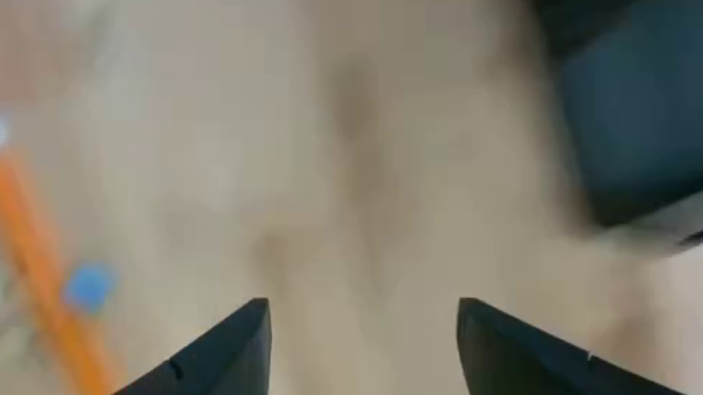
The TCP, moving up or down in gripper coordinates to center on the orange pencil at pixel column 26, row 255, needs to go 2 centimeters down.
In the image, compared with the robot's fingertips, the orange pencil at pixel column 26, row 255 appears higher.
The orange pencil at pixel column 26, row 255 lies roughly 17 centimeters from the fingertips.
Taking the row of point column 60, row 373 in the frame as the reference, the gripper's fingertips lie above it.
